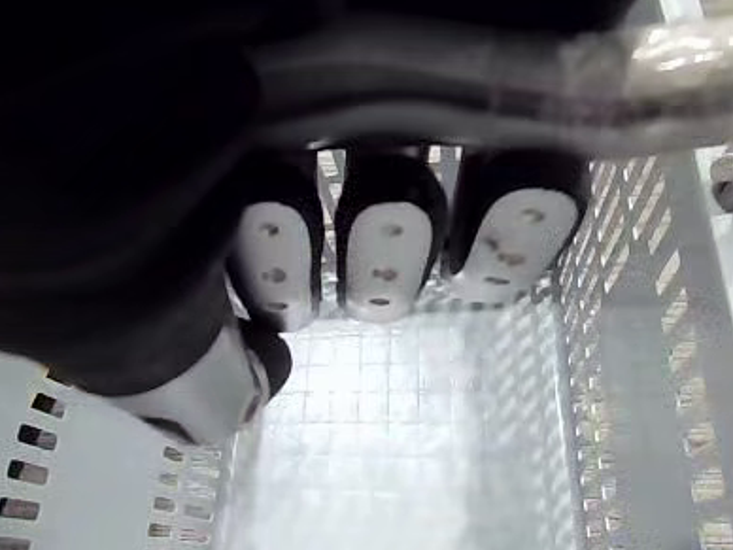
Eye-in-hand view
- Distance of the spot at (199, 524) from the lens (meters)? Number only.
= 0.30
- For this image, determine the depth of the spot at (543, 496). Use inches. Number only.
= 12
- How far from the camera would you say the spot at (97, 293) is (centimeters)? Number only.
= 6
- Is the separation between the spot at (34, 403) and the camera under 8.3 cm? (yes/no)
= No
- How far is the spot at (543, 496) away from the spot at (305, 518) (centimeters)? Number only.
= 13
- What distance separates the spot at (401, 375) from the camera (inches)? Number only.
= 14
